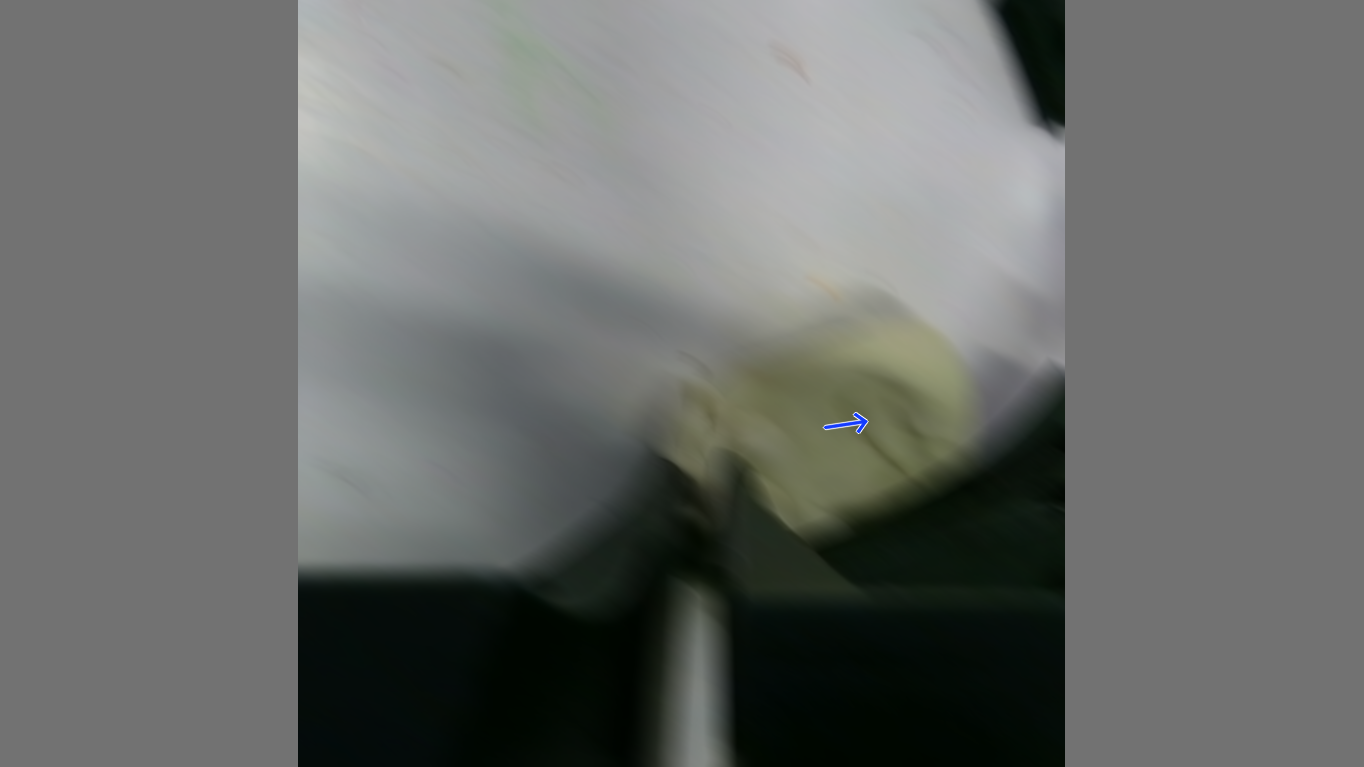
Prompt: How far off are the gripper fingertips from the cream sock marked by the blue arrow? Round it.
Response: 5 centimetres

